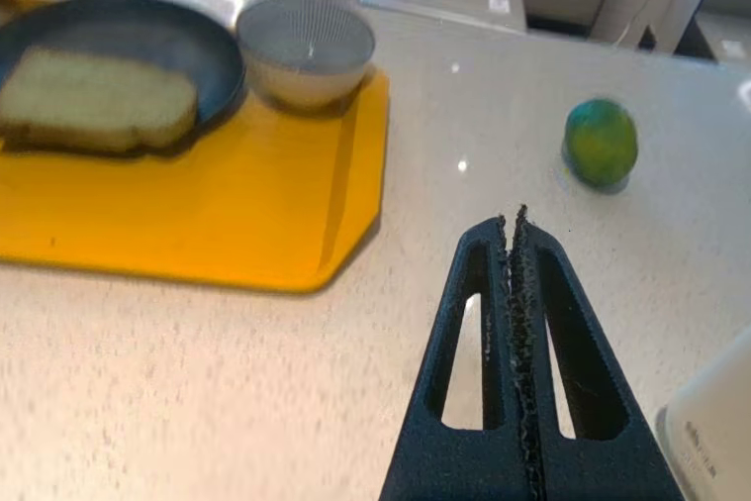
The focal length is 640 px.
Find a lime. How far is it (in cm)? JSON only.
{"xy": [598, 124], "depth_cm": 54.5}
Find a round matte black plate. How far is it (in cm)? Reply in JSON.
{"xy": [114, 25], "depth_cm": 56.2}
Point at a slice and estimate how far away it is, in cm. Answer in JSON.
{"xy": [88, 101], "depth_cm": 47.2}
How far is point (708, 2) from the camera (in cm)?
210.9
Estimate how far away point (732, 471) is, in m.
0.36
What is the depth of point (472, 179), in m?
0.56
